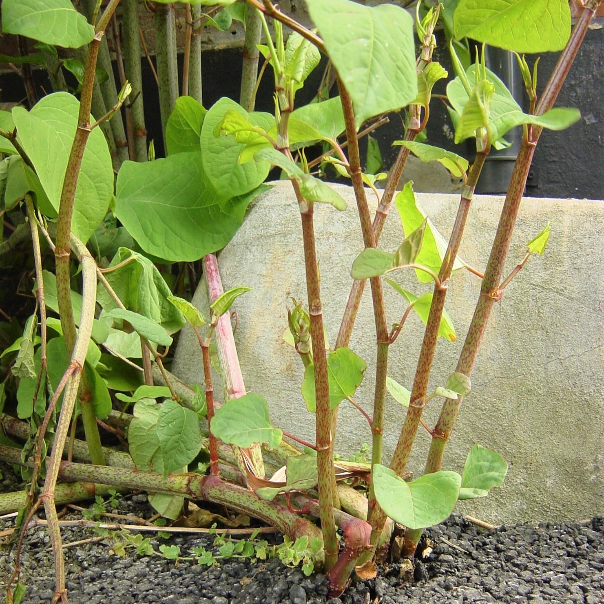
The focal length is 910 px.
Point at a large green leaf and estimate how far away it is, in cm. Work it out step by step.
Location: (177, 208)
Endpoints: (116, 190), (240, 225)
Span in pixels = √((240 - 116)² + (225 - 190)²) = 129 px
Physical span ≈ 14.0 cm
Depth = focal length · physical span / span in pixels = 910 · 14.0 / 129 = 98.8 cm
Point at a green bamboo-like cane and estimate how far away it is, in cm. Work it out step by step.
Location: (375, 287)
Endpoints: (338, 79), (369, 514)
Span in pixels = √((369 - 338)² + (514 - 79)²) = 436 px
Physical span ≈ 32.7 cm
Depth = focal length · physical span / span in pixels = 910 · 32.7 / 436 = 68.3 cm
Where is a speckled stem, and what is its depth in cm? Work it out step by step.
Location: (502, 241)
Endpoints: (429, 470), (585, 9)
Span in pixels = √((585 - 429)² + (470 - 9)²) = 487 px
Physical span ≈ 36.7 cm
Depth = focal length · physical span / span in pixels = 910 · 36.7 / 487 = 68.6 cm
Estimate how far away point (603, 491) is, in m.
0.942
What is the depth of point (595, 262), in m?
0.977
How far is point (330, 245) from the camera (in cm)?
110.6
